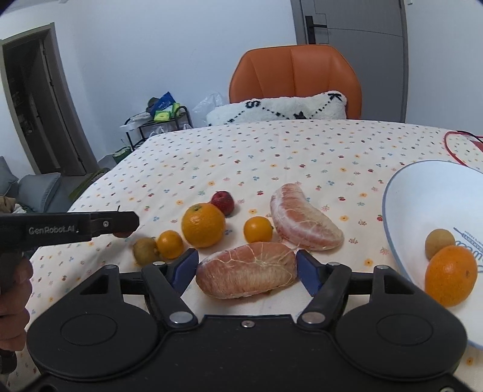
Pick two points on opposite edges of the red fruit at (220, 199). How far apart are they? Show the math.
Physical size ≈ 2.6 cm
Endpoints: (214, 193), (233, 210)
Apparent size = √((233 - 214)² + (210 - 193)²) = 25 px
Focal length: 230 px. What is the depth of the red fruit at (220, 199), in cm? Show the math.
Distance = focal length · physical size / apparent size = 230 · 2.6 / 25 = 23.9 cm
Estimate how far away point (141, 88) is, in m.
1.825
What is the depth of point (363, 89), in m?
1.452
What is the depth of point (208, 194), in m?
0.262
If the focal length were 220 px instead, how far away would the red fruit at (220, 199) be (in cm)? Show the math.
Distance = focal length · physical size / apparent size = 220 · 2.6 / 25 = 22.9 cm
